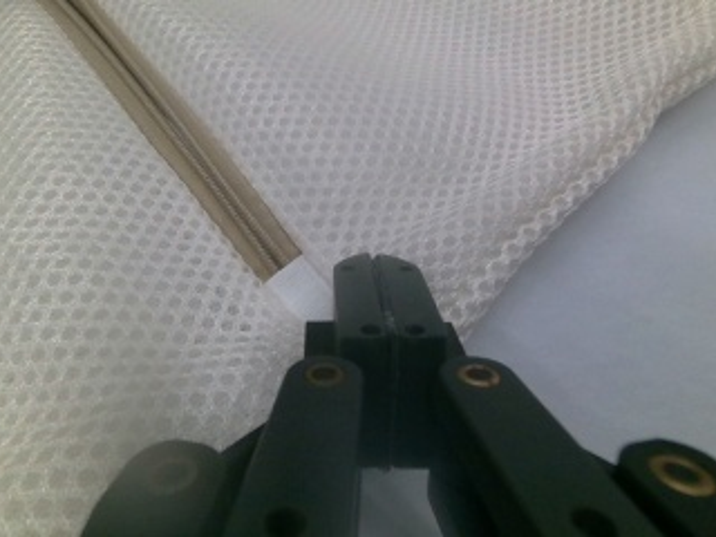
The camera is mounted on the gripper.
(1) Quick one: the spot at pixel (x=696, y=88) or the spot at pixel (x=643, y=249), which is farther out from the camera?
Solution: The spot at pixel (x=696, y=88) is further.
(2) Is the spot at pixel (x=667, y=50) or the zipper near (x=182, y=144) the nearer one?
Solution: It's the zipper near (x=182, y=144).
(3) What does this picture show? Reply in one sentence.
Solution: A dark gripper is positioned over white mesh fabric with a beige zipper, lying on a pale bluish surface.
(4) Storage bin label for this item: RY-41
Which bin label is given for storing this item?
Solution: The bin label is RY-41.
(5) How far is the zipper near (x=182, y=144) located from the spot at pixel (x=238, y=52), in millimeters? Roughly is fine.
Solution: Best guess: 44 mm.
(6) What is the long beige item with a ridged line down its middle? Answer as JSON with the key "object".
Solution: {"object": "zipper"}
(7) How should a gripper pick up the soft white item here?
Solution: Gently pinch a fold.
(8) Distance from camera to the spot at pixel (x=238, y=52) minus distance to the spot at pixel (x=397, y=437): what is it, in millimeters? Roughly is fine.
Solution: About 77 mm further away.
